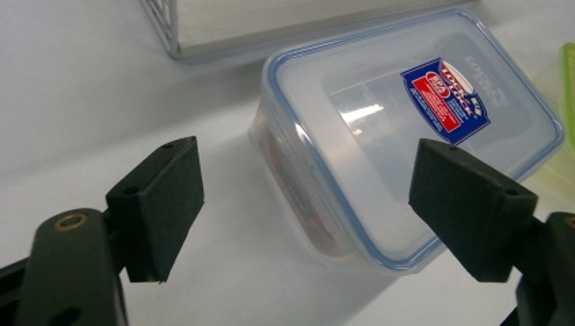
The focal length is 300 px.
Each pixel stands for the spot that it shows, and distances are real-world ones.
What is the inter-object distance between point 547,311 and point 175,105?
19.7cm

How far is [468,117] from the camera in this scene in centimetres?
17.6

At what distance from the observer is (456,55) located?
7.68 inches

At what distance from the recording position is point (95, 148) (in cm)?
16.9

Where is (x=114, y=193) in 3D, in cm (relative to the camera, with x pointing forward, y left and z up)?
(7.0, 4.2, -0.7)

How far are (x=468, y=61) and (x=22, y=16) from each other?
0.29 m

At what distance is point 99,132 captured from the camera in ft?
0.57

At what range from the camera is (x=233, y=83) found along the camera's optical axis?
21.4cm

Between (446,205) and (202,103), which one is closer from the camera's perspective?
(446,205)

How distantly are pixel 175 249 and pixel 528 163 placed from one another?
206 millimetres

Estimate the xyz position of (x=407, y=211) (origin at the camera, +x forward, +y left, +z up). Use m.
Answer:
(0.141, -0.058, -0.023)

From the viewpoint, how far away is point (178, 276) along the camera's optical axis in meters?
0.16

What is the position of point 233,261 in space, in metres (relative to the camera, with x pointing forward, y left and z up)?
(0.169, 0.031, -0.056)

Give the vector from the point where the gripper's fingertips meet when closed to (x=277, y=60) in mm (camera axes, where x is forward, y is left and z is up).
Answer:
(40, 10, 47)

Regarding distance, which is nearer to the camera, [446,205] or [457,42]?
[446,205]

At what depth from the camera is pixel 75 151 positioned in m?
0.17

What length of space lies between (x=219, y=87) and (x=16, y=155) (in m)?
0.12

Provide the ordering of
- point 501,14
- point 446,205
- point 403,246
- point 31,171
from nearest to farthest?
1. point 446,205
2. point 403,246
3. point 31,171
4. point 501,14

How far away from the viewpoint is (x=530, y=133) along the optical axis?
19.2cm

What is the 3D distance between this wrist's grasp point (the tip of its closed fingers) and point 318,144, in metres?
0.03

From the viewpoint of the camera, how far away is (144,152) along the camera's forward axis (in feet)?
0.58

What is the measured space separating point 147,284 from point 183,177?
0.303 feet

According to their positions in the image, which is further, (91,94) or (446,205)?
(91,94)

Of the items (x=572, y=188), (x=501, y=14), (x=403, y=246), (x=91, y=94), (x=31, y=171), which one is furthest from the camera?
(x=501, y=14)

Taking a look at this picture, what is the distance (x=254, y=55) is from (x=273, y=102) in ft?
0.34

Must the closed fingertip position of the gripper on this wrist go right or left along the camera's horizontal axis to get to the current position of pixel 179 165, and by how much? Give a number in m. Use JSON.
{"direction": "left", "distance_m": 0.038}

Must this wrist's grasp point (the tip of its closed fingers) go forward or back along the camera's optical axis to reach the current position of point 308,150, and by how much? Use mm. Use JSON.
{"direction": "forward", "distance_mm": 29}
